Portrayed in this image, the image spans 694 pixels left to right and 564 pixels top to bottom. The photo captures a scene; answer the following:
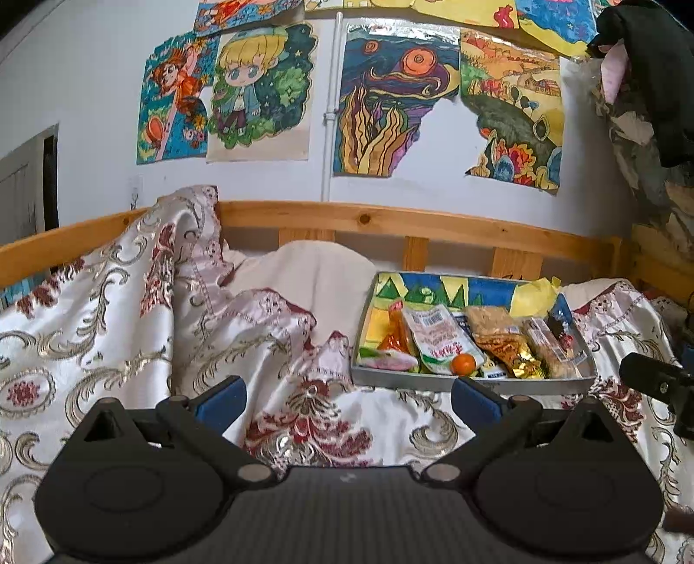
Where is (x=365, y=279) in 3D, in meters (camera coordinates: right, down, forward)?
(0.030, -0.039, 0.588)

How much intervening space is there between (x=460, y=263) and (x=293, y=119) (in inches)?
19.05

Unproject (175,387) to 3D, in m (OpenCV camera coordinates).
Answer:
(-0.194, 0.096, 0.312)

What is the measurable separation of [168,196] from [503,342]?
626mm

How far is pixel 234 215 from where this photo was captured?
25.65 inches

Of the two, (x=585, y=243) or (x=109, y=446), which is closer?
(x=109, y=446)

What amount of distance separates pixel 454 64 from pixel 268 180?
0.504m

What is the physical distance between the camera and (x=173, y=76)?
600 mm

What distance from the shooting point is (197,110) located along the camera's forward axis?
63.0 cm

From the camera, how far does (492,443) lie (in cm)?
6.9

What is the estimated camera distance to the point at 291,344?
42.8cm

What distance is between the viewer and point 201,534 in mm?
39

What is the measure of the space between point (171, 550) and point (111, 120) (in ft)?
3.581

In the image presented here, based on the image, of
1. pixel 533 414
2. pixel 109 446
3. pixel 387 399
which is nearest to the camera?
pixel 109 446

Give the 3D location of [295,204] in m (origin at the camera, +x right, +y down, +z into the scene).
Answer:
(-0.110, -0.198, 0.630)

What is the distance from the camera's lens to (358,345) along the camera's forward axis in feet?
1.497

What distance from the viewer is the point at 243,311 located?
1.464ft

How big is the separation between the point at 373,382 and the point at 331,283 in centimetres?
21.3

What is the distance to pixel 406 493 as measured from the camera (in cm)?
5.3

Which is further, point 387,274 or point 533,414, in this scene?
point 387,274

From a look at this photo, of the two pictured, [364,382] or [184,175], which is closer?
[364,382]

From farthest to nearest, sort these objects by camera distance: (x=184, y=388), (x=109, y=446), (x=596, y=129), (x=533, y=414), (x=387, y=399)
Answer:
1. (x=596, y=129)
2. (x=387, y=399)
3. (x=184, y=388)
4. (x=533, y=414)
5. (x=109, y=446)

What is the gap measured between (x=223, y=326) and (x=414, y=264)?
39.5 cm
